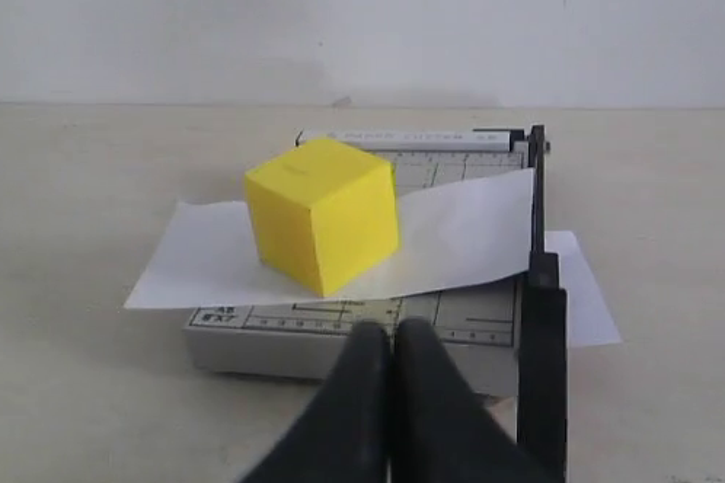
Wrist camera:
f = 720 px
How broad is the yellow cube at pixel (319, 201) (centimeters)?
Close to 9.1 cm.
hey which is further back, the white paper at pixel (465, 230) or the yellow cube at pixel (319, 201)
Farther: the white paper
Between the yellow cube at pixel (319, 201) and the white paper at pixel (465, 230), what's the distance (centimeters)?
Straight line: 10.5 cm.
